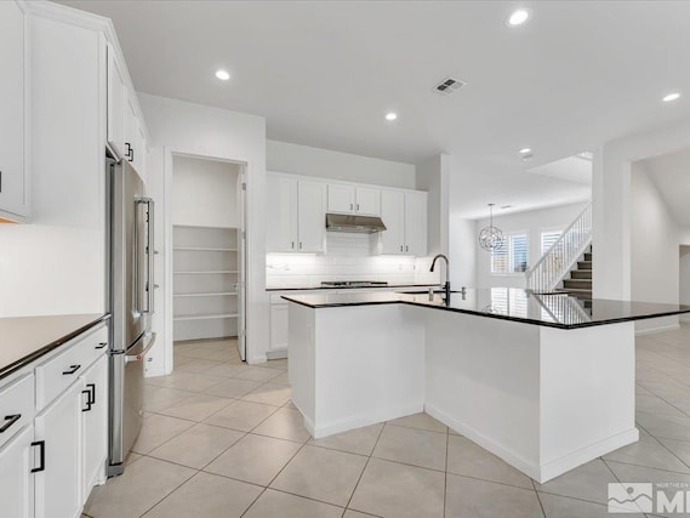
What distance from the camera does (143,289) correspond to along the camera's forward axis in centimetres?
230

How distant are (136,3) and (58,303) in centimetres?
203

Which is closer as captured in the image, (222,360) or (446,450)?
(446,450)

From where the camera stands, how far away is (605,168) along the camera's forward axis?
4.88 m

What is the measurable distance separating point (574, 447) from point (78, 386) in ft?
8.37

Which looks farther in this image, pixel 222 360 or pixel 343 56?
pixel 222 360

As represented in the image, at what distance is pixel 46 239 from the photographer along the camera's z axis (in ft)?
5.90

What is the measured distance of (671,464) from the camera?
79.0 inches

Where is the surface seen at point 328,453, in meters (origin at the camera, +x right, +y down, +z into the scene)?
(-0.11, 1.21, 2.16)

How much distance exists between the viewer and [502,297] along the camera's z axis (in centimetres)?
260

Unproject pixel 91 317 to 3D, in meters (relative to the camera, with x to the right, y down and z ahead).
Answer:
(-1.27, 0.29, 1.74)

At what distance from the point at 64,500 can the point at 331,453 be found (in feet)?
4.35

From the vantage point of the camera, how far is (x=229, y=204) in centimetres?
554

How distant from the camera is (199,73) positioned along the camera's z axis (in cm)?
319

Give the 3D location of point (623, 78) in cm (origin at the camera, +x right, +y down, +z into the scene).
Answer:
(258, -167, 320)

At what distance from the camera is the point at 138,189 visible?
7.62 feet

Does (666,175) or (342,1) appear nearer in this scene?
(342,1)

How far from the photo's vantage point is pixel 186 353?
179 inches

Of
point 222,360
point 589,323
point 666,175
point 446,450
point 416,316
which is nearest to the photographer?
point 589,323

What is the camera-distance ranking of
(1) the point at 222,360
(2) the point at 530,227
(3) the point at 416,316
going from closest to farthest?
(3) the point at 416,316, (1) the point at 222,360, (2) the point at 530,227

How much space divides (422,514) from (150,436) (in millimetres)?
1855

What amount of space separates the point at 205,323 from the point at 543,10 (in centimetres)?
542

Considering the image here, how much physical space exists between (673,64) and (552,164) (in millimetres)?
3752
